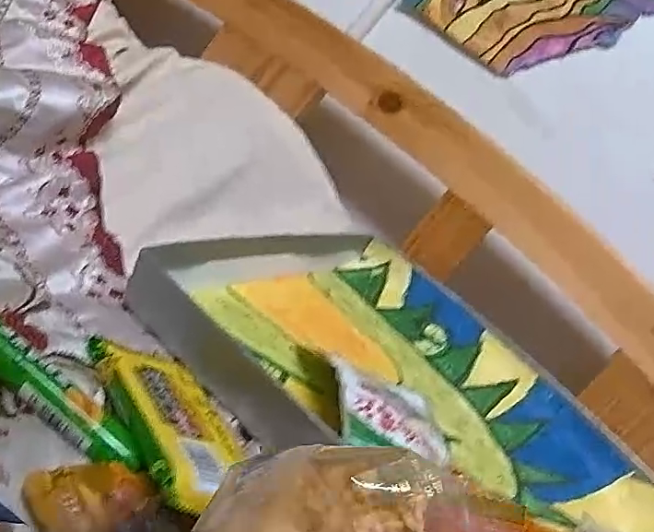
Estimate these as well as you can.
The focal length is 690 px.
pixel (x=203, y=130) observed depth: 51 cm
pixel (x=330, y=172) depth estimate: 60 cm
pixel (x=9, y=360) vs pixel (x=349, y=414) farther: Pixel (x=349, y=414)
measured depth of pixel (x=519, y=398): 48 cm
